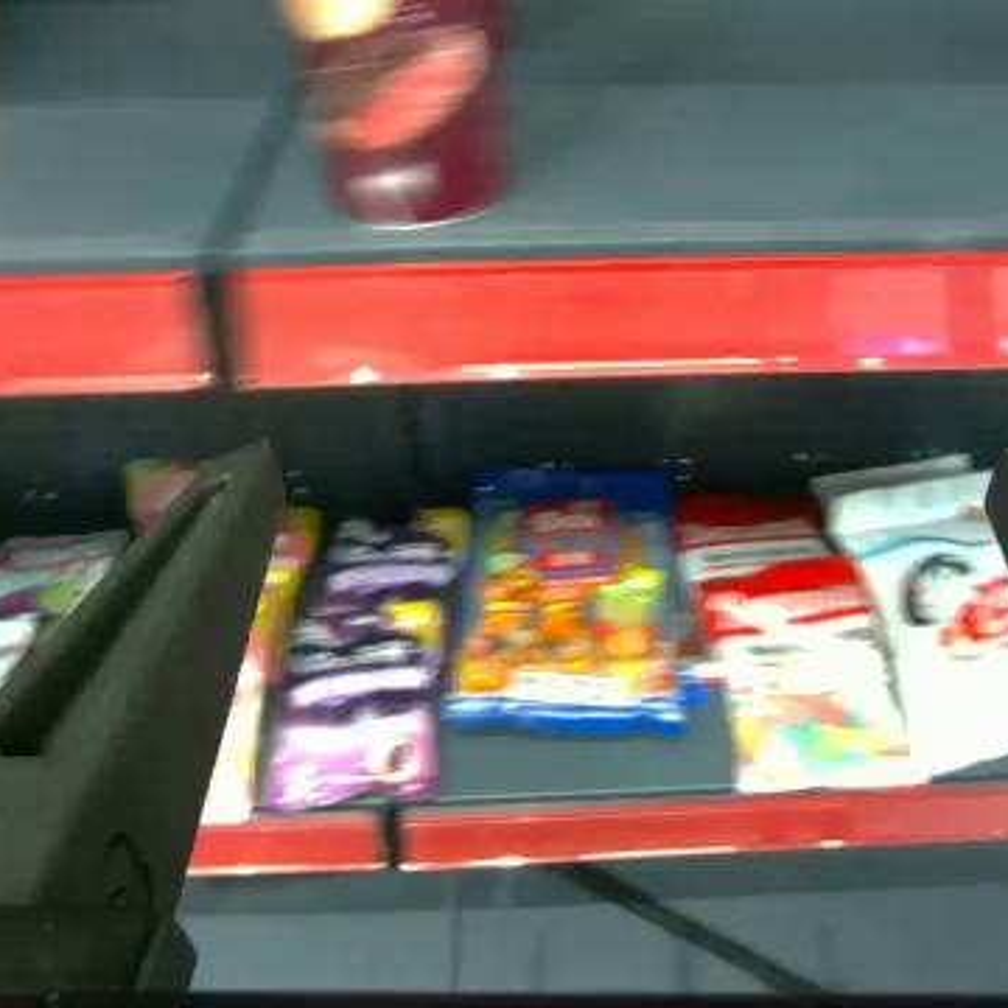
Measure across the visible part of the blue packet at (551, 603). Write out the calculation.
Real span ≈ 15.6 cm
Endpoints: (466, 603), (676, 603)
Apparent span = 676 - 466 = 210 px
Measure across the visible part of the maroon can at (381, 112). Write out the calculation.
Real span ≈ 6.3 cm
Endpoints: (308, 114), (496, 110)
Apparent span = √((496 - 308)² + (114 - 110)²) = 188 px
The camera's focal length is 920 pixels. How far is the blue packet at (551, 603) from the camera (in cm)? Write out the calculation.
Distance = focal length · real span / apparent span = 920 · 15.6 / 210 = 68.3 cm
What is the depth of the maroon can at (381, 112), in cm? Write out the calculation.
Distance = focal length · real span / apparent span = 920 · 6.3 / 188 = 30.8 cm
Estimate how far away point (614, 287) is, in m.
0.311
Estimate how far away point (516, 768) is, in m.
0.622
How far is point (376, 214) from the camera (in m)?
0.320
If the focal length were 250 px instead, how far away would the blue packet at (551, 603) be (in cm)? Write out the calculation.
Distance = focal length · real span / apparent span = 250 · 15.6 / 210 = 18.6 cm
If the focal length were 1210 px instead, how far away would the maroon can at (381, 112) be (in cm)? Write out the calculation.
Distance = focal length · real span / apparent span = 1210 · 6.3 / 188 = 40.5 cm
